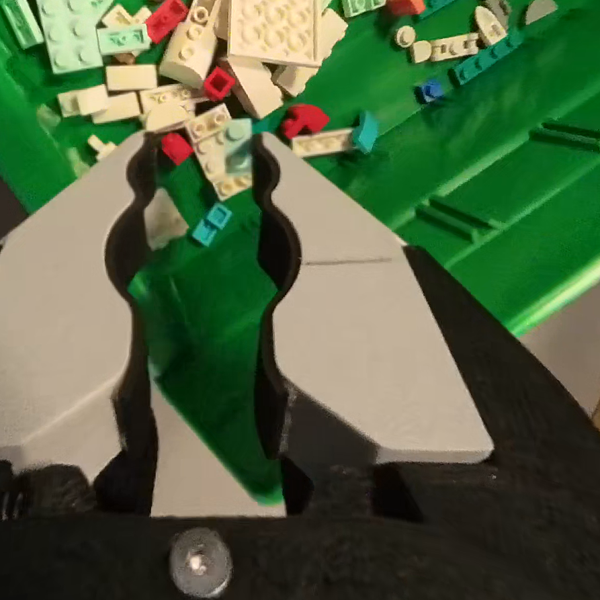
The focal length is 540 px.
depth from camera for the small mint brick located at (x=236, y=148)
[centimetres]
19 cm
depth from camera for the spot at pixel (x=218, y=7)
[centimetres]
16 cm
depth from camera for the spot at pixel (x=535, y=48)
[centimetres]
22 cm
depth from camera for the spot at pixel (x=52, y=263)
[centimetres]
9 cm
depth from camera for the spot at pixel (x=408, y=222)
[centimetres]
18 cm
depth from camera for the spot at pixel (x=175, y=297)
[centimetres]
19 cm
